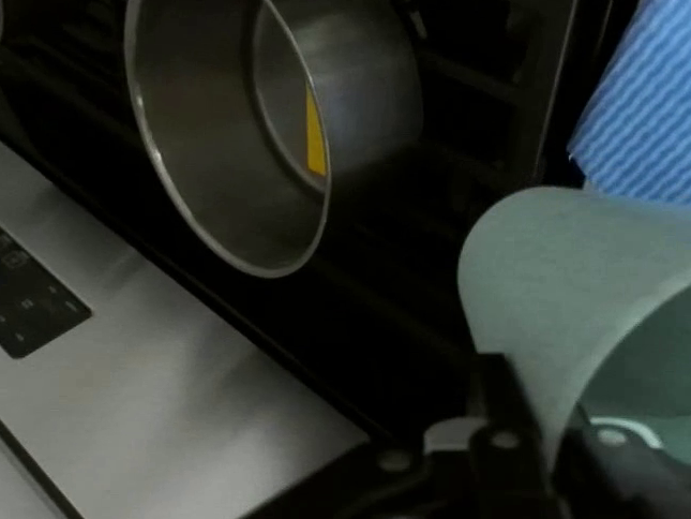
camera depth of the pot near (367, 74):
447 millimeters
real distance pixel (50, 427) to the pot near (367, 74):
328 millimeters
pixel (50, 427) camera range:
551 millimeters
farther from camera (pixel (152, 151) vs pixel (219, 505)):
pixel (152, 151)
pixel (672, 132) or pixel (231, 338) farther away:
pixel (231, 338)
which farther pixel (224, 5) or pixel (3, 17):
pixel (3, 17)
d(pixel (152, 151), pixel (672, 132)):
348 millimeters
